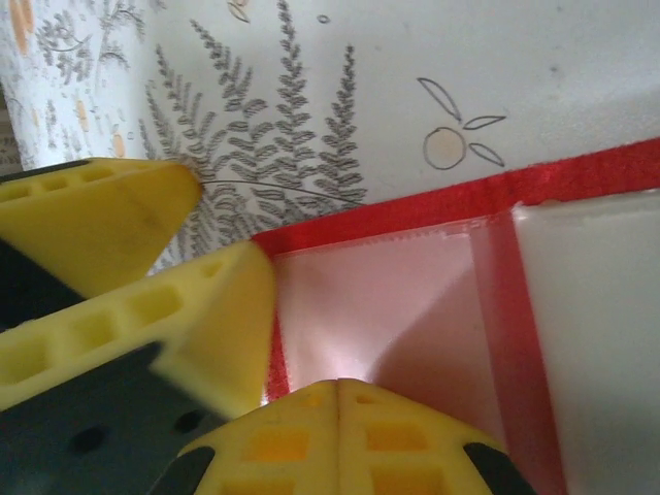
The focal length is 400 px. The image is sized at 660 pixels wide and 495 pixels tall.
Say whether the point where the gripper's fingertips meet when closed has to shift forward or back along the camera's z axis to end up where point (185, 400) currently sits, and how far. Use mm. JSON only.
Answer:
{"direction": "back", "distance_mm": 18}

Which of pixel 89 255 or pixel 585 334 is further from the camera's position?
pixel 89 255

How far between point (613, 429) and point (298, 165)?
0.277ft

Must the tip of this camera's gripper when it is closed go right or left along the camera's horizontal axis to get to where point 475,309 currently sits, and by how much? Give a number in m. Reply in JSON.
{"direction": "right", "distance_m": 0.026}

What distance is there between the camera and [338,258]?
100 mm

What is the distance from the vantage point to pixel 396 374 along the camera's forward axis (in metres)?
0.093

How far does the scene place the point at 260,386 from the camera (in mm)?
93

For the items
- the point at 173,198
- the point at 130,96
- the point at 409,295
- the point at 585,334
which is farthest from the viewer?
the point at 130,96

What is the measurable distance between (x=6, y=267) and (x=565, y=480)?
15.2cm

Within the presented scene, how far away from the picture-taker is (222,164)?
132mm

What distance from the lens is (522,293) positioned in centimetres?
6.9

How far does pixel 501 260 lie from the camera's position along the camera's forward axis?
7.0 centimetres

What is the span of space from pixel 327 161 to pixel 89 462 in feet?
0.249

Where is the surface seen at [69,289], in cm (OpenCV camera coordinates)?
(-8.9, 1.4, 13.4)

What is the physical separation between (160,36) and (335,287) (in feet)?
0.372

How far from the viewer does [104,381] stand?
0.066 meters

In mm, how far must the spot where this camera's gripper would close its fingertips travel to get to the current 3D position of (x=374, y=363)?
12

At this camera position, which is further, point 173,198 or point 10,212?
point 173,198

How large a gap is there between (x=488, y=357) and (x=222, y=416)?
55mm

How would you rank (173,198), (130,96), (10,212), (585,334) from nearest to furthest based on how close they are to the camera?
(585,334) < (10,212) < (173,198) < (130,96)

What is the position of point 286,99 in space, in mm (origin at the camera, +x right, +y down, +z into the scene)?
(-12, -38, 102)

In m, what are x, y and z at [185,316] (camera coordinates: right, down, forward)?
(-0.029, 0.013, 0.078)

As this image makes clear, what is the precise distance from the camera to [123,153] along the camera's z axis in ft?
0.646

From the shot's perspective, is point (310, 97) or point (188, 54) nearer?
point (310, 97)

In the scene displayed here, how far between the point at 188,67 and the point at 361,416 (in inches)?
4.79

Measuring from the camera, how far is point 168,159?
16.1 cm

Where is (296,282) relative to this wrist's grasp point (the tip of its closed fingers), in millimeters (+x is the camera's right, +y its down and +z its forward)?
(-11, -26, 20)
